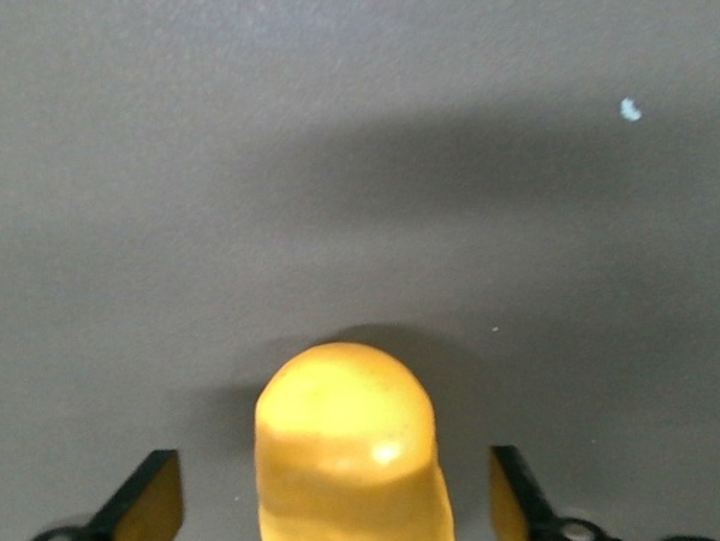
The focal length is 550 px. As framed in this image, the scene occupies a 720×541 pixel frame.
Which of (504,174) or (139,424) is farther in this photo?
(139,424)

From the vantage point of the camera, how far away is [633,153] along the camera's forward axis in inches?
5.92

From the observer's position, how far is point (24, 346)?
0.605ft

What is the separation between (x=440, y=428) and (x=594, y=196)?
0.089 m

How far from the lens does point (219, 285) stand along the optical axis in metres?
0.172

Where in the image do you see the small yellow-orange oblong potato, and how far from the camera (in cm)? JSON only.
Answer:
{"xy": [352, 476], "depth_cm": 13.5}

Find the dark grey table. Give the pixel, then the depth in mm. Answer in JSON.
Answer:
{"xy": [368, 116], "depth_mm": 153}

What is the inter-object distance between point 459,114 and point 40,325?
0.149m

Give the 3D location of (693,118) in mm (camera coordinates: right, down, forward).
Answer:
(91, -41, 146)

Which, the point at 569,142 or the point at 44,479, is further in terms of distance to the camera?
the point at 44,479

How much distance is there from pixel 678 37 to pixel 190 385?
17.7 cm

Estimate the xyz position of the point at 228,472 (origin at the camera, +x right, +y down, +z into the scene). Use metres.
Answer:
(-0.047, 0.072, 0.195)

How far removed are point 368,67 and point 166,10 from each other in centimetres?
5.6

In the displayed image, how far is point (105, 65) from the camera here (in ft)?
0.503

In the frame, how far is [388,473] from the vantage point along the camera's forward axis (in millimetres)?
136

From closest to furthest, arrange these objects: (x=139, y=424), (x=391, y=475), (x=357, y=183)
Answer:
(x=391, y=475) → (x=357, y=183) → (x=139, y=424)

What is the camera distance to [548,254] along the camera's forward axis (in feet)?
0.530

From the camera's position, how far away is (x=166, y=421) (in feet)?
0.624

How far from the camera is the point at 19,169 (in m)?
0.165
